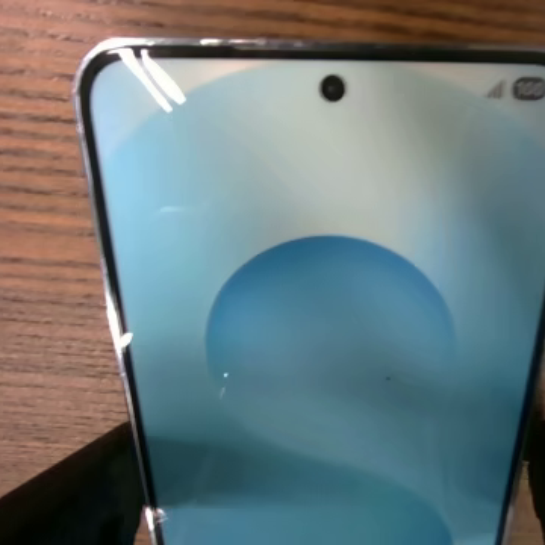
Is moving up or moving down in the wrist cam view what aims the gripper at the phone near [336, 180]? up
